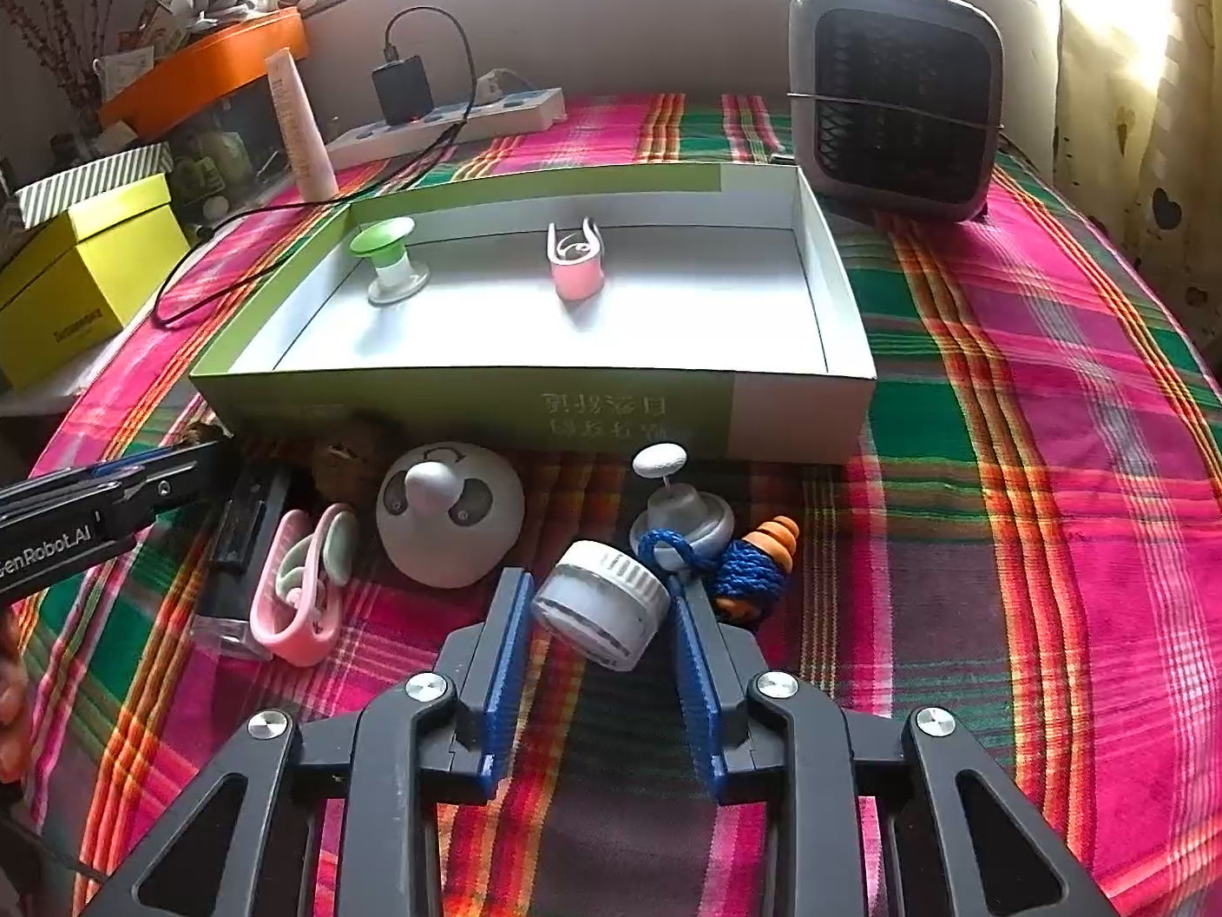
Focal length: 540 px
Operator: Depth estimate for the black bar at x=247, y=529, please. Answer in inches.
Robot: around 5.3 inches
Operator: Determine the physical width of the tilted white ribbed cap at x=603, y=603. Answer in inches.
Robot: around 1.0 inches
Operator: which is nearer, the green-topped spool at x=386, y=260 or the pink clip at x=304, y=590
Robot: the pink clip
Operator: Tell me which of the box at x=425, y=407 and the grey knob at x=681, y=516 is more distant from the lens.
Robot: the box
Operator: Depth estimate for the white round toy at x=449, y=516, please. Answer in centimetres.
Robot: around 13.3 centimetres
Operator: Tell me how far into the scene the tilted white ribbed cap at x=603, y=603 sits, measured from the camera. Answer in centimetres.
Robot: around 10.5 centimetres
